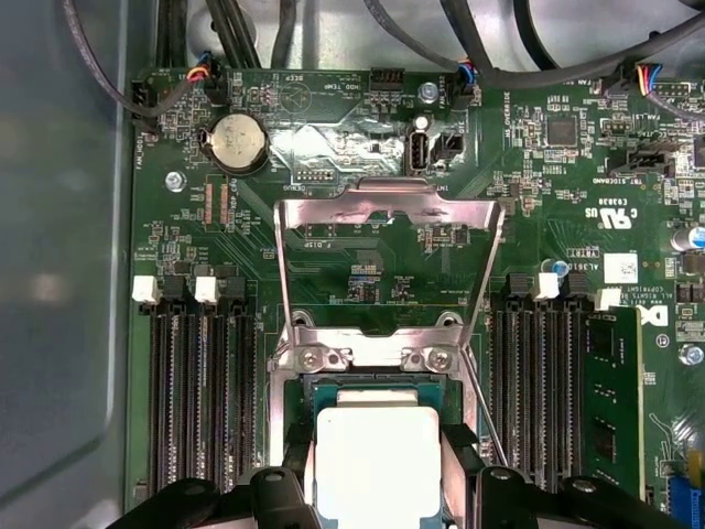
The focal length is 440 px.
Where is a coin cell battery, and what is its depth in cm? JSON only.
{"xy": [239, 144], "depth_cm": 15.8}
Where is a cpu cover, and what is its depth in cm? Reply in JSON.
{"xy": [331, 209], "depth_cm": 11.5}
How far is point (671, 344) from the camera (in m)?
0.165
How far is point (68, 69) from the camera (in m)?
0.127
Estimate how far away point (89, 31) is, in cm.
13.9
